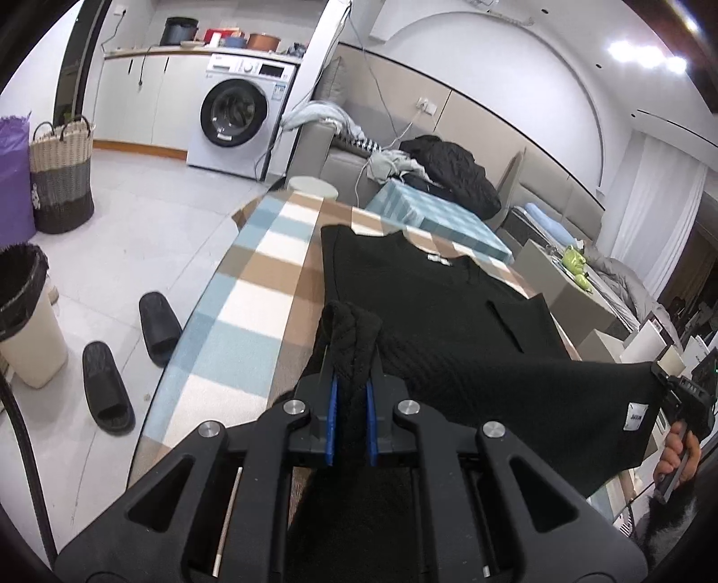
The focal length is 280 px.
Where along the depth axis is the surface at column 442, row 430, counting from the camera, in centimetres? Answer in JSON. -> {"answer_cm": 6.5}
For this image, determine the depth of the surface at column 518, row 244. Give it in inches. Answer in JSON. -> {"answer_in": 101.1}
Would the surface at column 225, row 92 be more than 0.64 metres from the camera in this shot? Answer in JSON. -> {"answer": true}
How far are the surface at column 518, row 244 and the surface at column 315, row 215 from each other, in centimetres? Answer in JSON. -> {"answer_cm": 277.3}
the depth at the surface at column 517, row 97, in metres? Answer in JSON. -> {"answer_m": 2.182}
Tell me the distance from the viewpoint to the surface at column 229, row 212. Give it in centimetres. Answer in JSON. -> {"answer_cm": 152.5}
